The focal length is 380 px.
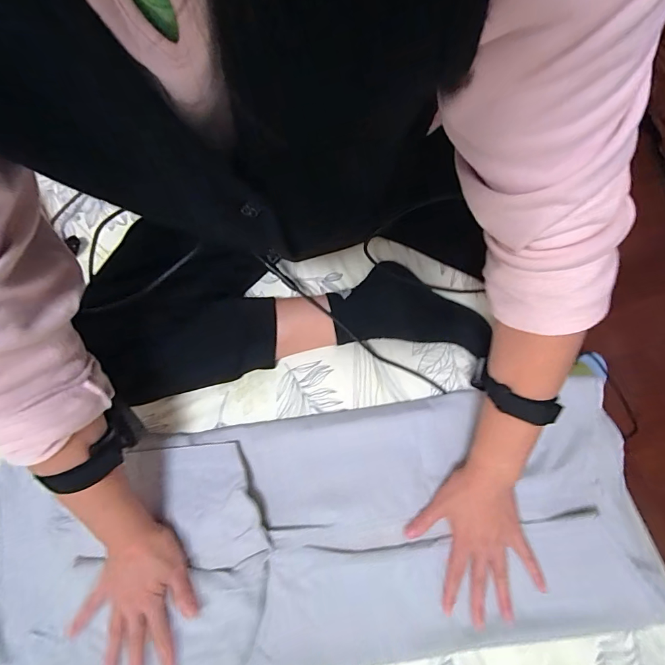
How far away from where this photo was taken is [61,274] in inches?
12.83

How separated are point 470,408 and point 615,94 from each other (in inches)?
14.08

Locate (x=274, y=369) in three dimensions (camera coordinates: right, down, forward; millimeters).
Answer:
(-76, 50, 525)

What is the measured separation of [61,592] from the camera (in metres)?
0.47

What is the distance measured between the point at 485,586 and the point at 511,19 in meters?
0.51

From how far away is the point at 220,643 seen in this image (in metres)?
0.44

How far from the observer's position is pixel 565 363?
31.9 cm

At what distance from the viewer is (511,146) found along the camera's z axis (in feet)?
0.64

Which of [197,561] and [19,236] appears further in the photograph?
[197,561]

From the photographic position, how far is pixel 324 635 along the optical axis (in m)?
0.44

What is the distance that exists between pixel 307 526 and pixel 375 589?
107 mm

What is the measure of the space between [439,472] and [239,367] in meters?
0.29

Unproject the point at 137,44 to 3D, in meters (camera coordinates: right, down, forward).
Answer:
(-0.090, -0.133, 0.181)

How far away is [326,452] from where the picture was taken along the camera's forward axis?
0.47 meters

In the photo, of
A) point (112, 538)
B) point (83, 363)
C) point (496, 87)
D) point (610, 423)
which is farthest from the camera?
point (610, 423)

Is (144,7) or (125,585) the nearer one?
(144,7)

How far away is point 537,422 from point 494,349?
0.260ft

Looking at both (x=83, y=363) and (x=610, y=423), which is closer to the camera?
(x=83, y=363)

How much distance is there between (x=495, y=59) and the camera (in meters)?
0.16

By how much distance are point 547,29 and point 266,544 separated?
503 millimetres

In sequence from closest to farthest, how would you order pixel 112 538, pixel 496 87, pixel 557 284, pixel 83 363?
pixel 496 87
pixel 557 284
pixel 83 363
pixel 112 538

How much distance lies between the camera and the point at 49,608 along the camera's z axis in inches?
18.46

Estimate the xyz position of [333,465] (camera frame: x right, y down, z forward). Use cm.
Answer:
(0.3, 16.2, 46.8)
